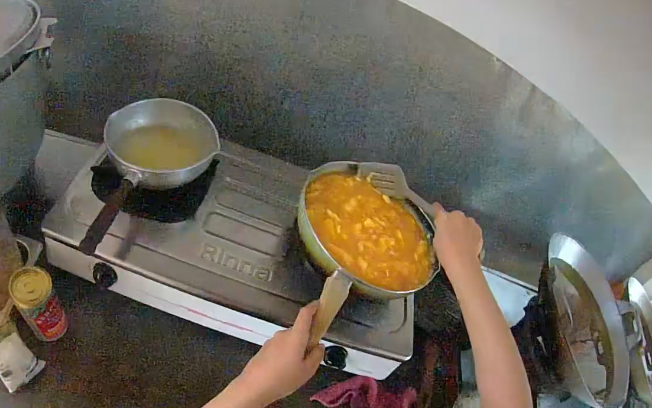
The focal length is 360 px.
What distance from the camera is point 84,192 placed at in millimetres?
550

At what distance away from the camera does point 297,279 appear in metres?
0.624

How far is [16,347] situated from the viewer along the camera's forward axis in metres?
0.354

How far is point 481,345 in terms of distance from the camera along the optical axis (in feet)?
1.352

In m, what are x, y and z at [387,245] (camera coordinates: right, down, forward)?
(0.111, 0.071, 0.645)

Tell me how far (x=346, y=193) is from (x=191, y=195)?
28.9cm

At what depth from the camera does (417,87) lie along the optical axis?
81.8 centimetres

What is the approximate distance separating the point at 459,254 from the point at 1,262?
69.4 centimetres

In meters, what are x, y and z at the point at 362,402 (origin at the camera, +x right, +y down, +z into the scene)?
(0.086, 0.365, 0.610)

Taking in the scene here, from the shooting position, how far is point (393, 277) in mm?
598

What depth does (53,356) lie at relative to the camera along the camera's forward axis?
1.375 ft

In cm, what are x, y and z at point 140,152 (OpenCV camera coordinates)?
(-33.8, -10.3, 60.7)

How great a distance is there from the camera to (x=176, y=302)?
542 millimetres

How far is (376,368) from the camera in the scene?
0.639 metres
